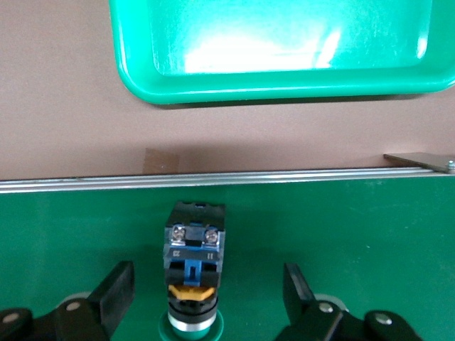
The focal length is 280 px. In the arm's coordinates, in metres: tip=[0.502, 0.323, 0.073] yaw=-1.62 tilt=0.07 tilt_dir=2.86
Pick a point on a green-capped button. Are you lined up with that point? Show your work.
Green-capped button: pixel (194, 273)
Where the gripper would land: (211, 271)
Offset right in the picture ≈ -0.006 m
Offset up in the picture ≈ 0.017 m
Picture right, in the arm's axes = (cos(yaw), sin(yaw)) = (cos(-1.62), sin(-1.62)) = (-0.049, -0.999)
Picture up, in the arm's axes = (-sin(yaw), cos(yaw)) = (0.999, -0.049)
Move = offset right × picture right + offset up × picture up = -0.006 × (-0.049, -0.999) + 0.017 × (0.999, -0.049) = (0.017, 0.005) m
Target = tip + move = (0.502, 0.323) + (0.017, 0.005) = (0.519, 0.328) m
Length of the move = √(0.017² + 0.005²) = 0.018 m
Lined up (within 0.02 m)? 0.018 < 0.02, so yes
